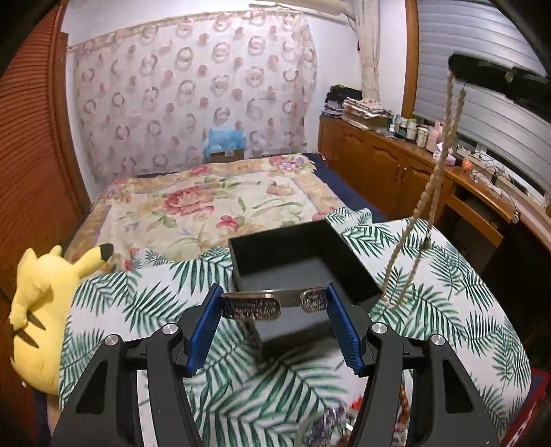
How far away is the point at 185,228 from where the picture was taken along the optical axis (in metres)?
0.791

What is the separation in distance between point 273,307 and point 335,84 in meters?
2.359

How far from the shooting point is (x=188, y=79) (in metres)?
1.346

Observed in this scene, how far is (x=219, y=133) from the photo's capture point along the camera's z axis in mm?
1748

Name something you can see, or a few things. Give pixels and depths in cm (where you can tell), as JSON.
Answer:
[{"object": "open black box", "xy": [300, 261], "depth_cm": 29.0}, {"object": "worktop", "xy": [458, 292]}, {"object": "twisted rope chain", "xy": [427, 192]}, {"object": "silver cuff bracelet", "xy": [272, 303]}]

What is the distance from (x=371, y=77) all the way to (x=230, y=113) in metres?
1.390

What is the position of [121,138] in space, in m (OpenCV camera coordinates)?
(-1.398, -0.871, 1.402)

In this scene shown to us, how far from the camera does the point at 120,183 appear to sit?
1.038 meters

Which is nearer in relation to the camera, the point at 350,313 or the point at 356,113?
the point at 350,313

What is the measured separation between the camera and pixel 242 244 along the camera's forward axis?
247 mm

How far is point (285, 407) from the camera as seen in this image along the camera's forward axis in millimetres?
149

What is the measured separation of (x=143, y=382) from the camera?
149 mm

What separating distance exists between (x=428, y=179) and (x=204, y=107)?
72.64 inches

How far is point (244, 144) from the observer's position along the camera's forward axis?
1.830 metres

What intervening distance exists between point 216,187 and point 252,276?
89.9 cm

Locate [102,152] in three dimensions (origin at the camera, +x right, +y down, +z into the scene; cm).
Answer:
(-163.0, -76.6, 138.4)

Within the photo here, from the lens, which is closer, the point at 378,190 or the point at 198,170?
the point at 198,170

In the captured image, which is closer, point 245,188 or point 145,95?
point 245,188
